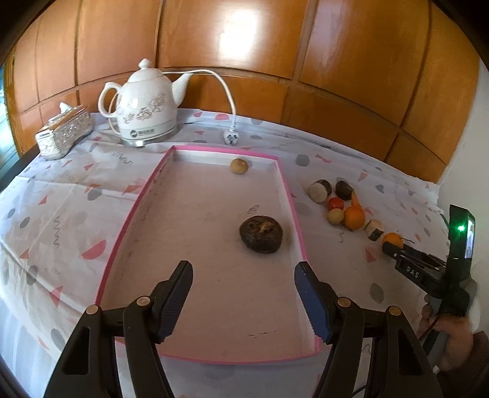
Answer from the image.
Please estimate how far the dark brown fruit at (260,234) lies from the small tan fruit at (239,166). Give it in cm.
~14.1 cm
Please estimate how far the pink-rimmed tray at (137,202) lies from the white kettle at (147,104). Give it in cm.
~24.2 cm
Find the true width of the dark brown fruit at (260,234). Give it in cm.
Around 4.8 cm across.
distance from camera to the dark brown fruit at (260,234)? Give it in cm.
Roughly 19.6 cm from the viewpoint.
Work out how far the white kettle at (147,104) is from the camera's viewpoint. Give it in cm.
The camera is 29.9 cm from the white kettle at (147,104).
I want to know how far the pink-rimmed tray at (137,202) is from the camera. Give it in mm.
197 mm from the camera.
